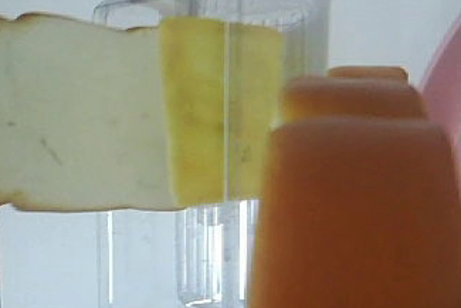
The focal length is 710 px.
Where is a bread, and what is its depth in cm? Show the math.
Position in the image: (68, 115)
Edges: (107, 207), (110, 28)
Size in pixels = √((110 − 107)² + (207 − 28)²) = 179 px
True size ≈ 9.7 cm
Distance = focal length × true size / size in pixels = 710 × 9.7 / 179 = 38.5 cm
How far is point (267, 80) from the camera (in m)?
0.34
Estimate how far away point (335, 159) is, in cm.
6.6
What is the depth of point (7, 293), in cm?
69.3
